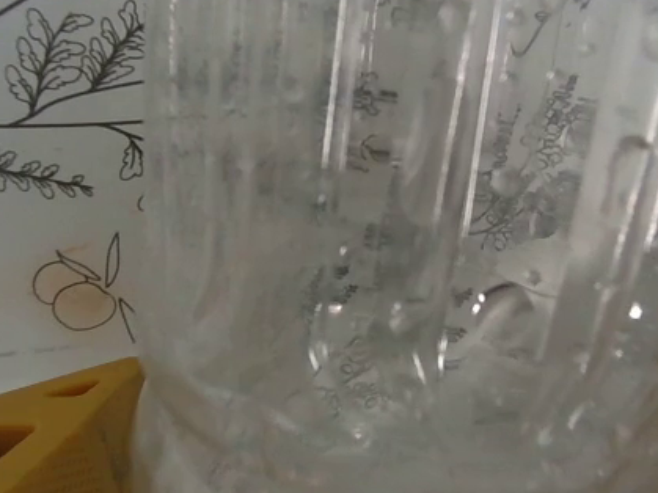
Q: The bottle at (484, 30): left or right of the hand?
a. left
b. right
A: b. right
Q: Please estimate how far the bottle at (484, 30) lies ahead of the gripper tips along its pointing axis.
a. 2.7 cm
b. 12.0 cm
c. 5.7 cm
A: a. 2.7 cm
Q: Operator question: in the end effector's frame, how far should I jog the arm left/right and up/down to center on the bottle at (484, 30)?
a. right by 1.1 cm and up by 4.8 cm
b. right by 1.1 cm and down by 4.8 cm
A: a. right by 1.1 cm and up by 4.8 cm
